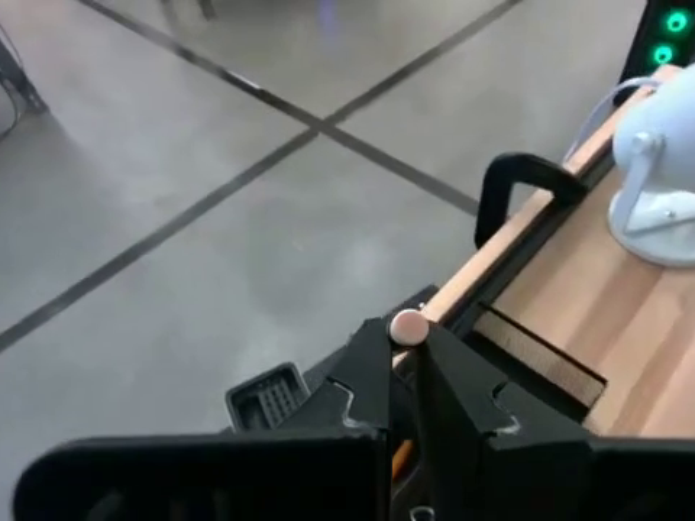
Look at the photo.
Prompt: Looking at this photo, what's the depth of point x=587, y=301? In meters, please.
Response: It's 0.392 meters away.

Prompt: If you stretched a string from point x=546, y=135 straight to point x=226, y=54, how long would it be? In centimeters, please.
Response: Looks like 174.9 centimeters.

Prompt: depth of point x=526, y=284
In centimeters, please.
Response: Close to 41.1 centimeters.

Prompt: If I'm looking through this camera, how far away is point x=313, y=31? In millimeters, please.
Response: Looks like 2643 millimeters.

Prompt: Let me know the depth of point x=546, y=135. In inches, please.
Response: Depth: 71.3 inches.

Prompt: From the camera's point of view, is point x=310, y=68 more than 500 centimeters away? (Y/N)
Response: N.

